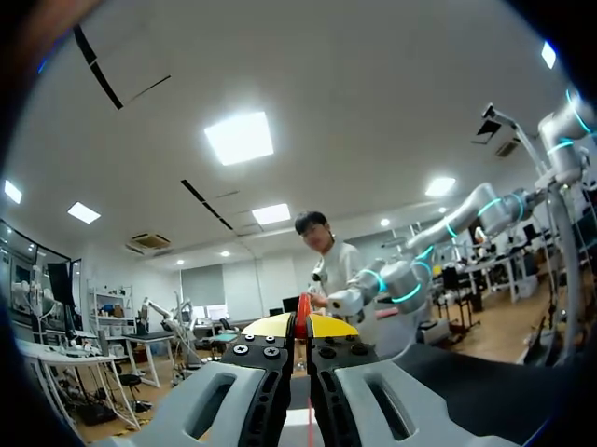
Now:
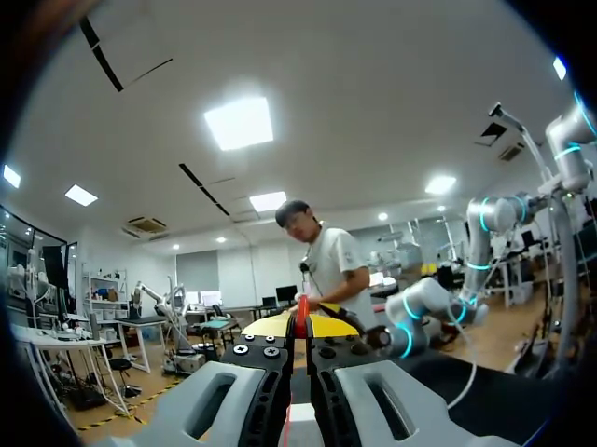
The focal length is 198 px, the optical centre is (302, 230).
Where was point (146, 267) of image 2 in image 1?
[152, 283]
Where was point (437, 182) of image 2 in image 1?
[436, 185]
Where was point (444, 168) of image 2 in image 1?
[442, 169]
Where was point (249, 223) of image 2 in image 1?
[253, 237]
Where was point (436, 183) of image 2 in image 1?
[435, 186]
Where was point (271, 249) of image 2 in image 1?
[276, 260]
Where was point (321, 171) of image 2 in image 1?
[321, 181]
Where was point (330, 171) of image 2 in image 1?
[331, 181]
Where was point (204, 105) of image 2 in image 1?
[204, 120]
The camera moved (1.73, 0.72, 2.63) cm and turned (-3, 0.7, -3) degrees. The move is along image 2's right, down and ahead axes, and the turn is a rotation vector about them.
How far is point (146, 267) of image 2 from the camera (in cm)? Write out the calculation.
In image 1: (152, 283)
Lens distortion: too large to triangulate
Depth by eye ≈ 413.0 cm
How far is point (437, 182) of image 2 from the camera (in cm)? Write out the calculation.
In image 1: (436, 185)
Lens distortion: too large to triangulate
Depth by eye ≈ 350.4 cm
